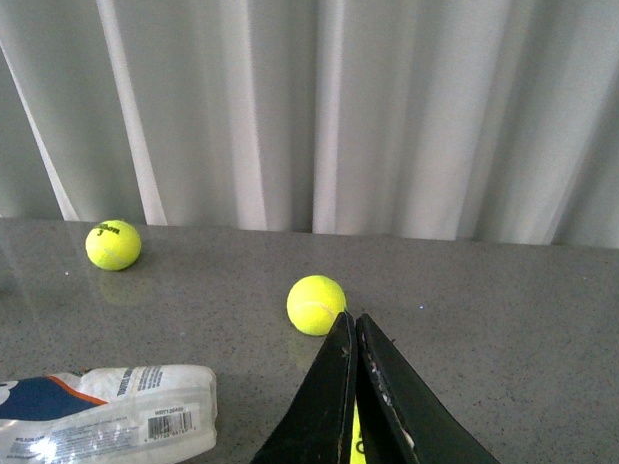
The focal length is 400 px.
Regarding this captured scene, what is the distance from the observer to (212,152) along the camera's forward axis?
62.2cm

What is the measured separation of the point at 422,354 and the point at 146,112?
0.479m

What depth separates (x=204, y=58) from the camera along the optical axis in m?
0.539

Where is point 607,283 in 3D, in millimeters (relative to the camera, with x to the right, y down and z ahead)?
(426, 74, 560)

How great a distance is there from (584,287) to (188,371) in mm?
535

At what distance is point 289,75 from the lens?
0.543 metres

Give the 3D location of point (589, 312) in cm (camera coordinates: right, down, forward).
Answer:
(36.3, 10.4, 50.8)

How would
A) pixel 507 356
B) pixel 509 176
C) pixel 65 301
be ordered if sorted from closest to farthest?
pixel 507 356 → pixel 65 301 → pixel 509 176

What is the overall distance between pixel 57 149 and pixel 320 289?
0.462 metres

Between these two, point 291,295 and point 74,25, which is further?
point 74,25

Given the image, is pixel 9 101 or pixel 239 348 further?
pixel 9 101

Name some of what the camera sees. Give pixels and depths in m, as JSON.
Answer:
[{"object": "tennis can", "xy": [103, 415], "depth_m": 0.292}]

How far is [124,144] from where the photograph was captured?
24.33 inches

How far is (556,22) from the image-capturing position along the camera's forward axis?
497 mm

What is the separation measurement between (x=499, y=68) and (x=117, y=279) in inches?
23.24

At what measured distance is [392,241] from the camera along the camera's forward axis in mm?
651

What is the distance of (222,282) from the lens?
0.547m

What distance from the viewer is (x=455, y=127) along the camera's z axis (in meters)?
0.551
